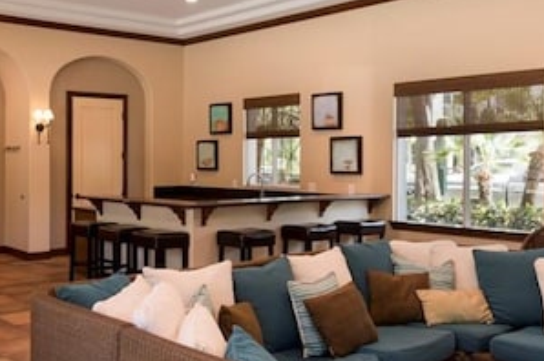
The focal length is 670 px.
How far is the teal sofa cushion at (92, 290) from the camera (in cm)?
315.6
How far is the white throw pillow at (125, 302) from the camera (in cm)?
291.4
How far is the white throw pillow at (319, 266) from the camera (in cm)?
395.2
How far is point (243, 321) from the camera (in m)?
3.27
